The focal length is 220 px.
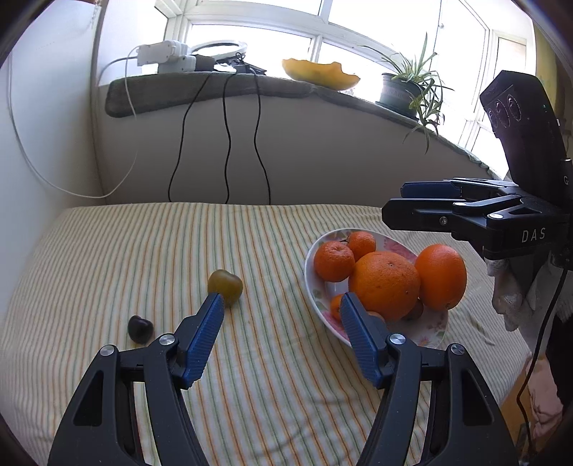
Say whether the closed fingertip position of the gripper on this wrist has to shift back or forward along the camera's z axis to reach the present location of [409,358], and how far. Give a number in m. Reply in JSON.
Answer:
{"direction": "back", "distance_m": 0.072}

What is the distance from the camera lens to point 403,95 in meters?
0.43

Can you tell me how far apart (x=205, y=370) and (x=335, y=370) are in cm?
10.7

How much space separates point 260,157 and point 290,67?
0.23m

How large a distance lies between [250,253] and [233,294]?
74 mm

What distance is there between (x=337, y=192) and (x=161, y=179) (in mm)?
419

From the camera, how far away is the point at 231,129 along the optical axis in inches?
14.69

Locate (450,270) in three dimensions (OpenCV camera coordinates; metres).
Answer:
(0.164, 0.032, 0.166)

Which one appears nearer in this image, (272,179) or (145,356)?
(145,356)

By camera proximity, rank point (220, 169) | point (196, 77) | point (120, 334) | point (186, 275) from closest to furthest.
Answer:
1. point (120, 334)
2. point (186, 275)
3. point (196, 77)
4. point (220, 169)

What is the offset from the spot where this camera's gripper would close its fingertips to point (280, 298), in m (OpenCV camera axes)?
(-0.001, 0.025, 0.080)

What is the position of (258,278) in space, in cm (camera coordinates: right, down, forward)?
(-2.5, 4.3, 22.5)

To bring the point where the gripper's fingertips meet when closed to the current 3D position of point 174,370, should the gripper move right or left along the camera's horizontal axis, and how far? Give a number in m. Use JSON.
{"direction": "left", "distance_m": 0.039}

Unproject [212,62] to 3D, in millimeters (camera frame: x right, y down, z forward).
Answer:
(-151, -379, 345)

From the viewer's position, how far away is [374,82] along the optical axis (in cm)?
97.7

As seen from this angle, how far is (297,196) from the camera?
0.53m

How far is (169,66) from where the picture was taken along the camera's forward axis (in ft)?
0.96

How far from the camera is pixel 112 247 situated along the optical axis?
207mm

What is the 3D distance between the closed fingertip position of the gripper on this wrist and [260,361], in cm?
7.4

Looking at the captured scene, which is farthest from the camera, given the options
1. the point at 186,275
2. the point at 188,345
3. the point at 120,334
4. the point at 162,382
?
the point at 186,275

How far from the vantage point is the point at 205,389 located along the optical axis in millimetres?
129

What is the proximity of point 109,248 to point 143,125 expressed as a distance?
0.26 meters

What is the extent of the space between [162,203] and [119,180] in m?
0.21

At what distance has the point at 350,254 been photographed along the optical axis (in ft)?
0.65

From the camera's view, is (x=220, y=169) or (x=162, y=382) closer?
(x=162, y=382)

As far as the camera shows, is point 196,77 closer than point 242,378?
No

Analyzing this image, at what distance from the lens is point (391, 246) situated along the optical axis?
0.27m
